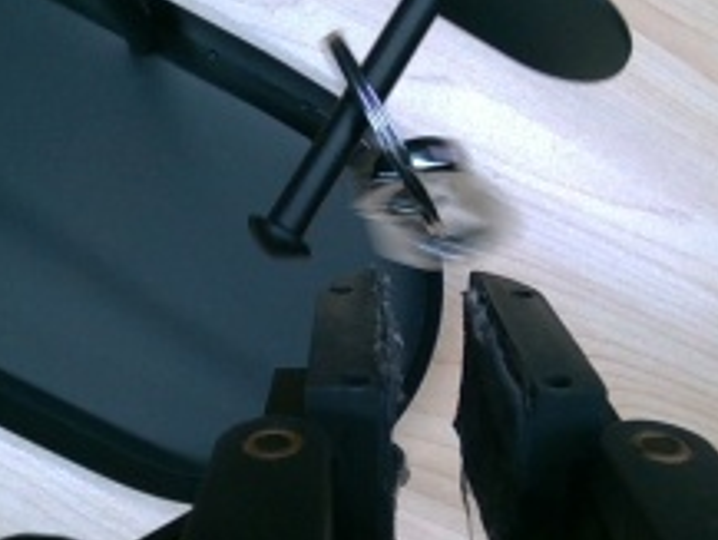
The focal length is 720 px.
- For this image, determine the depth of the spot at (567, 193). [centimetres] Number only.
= 28.9
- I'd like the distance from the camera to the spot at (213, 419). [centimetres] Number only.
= 27.2
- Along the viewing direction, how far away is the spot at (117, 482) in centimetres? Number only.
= 26.9
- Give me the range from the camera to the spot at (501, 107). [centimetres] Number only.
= 28.9
